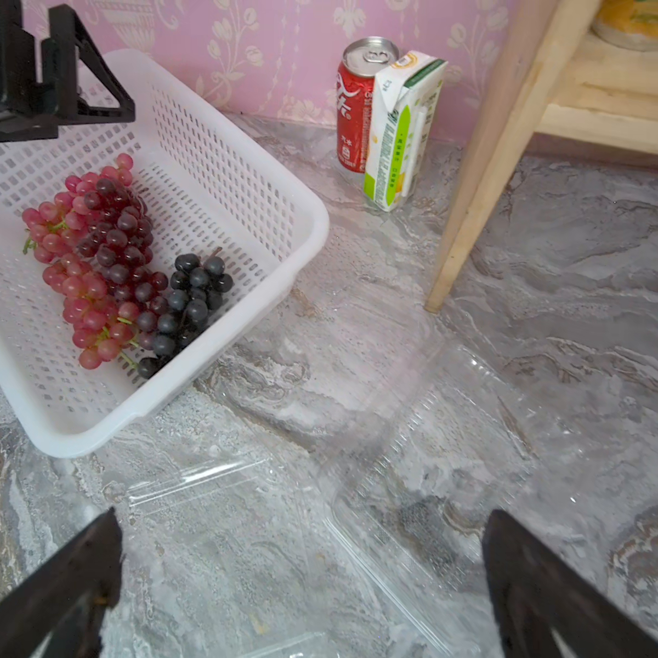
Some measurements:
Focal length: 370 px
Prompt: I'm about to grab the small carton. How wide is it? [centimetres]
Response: 5.3 centimetres

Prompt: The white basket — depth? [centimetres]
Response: 41.1 centimetres

